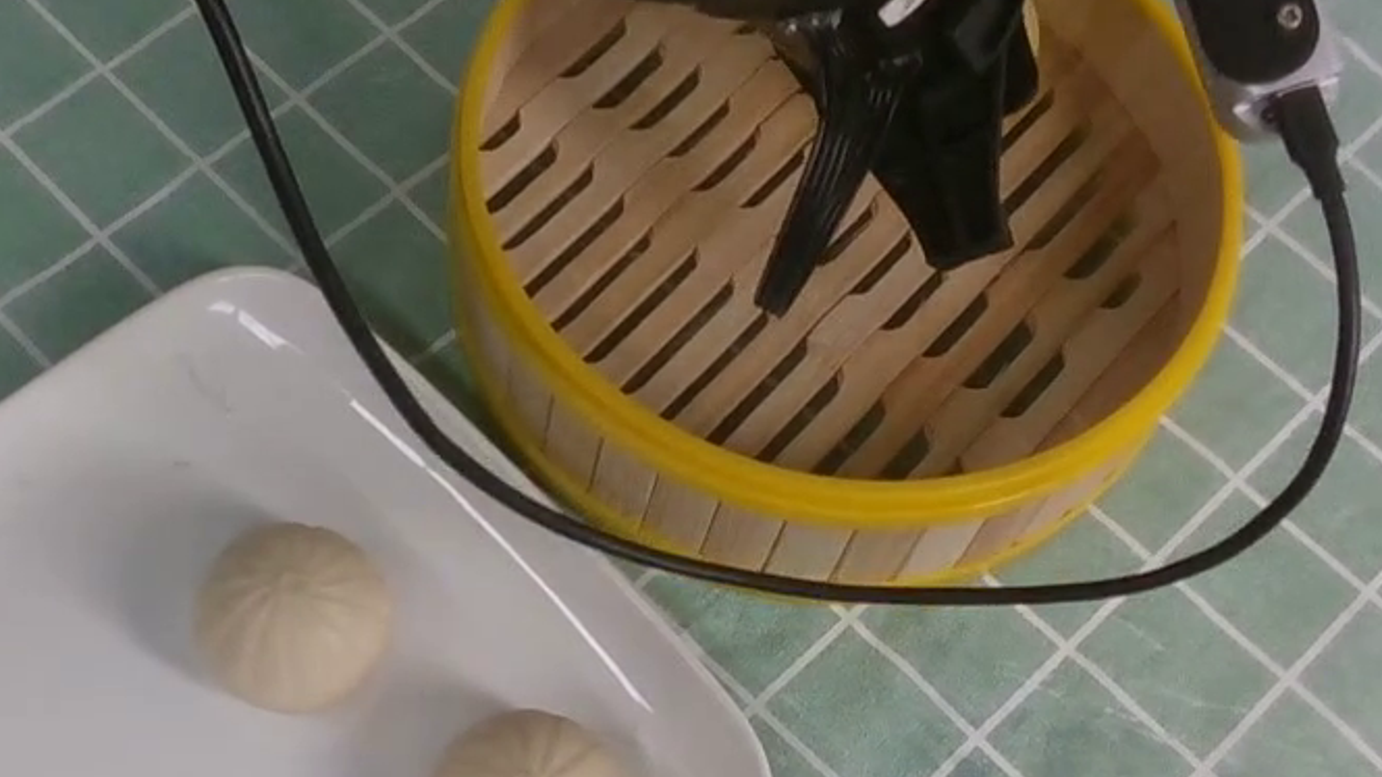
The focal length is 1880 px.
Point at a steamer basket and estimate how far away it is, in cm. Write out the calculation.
Pixel: (869, 437)
Edge pixels: (455, 286), (1234, 260)
Span in pixels = sqrt((1234 - 455)^2 + (286 - 260)^2) = 779 px
True span: about 21.6 cm
Depth = focal length * true span / span in pixels = 1880 * 21.6 / 779 = 52.1 cm
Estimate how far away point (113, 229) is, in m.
0.59
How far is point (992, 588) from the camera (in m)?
0.54
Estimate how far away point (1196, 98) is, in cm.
55.6
